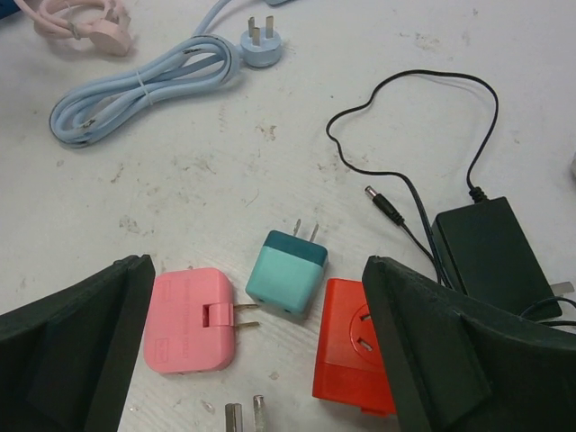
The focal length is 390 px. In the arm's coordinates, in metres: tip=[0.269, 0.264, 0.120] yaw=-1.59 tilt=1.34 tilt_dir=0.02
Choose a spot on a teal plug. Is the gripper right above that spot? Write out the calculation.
Teal plug: at (288, 272)
Going straight down, the gripper lands at: (290, 324)
Offset right in the image ~ 0.003 m
Offset up in the image ~ 0.026 m
Image right, in the arm's axes = (cos(yaw), sin(yaw)) = (cos(-1.59), sin(-1.59)) = (-0.019, -1.000)
Image up, in the arm's axes = (-sin(yaw), cos(yaw)) = (1.000, -0.019)
Move = offset right * image right + offset up * image up = 0.003 * (-0.019, -1.000) + 0.026 * (1.000, -0.019) = (0.026, -0.003) m
New position = tip + move = (0.269, 0.264) + (0.026, -0.003) = (0.295, 0.261) m
Length of the move = sqrt(0.026**2 + (-0.003)**2) = 0.026 m
Lined up (within 0.02 m)? 0.026 >= 0.02, so no
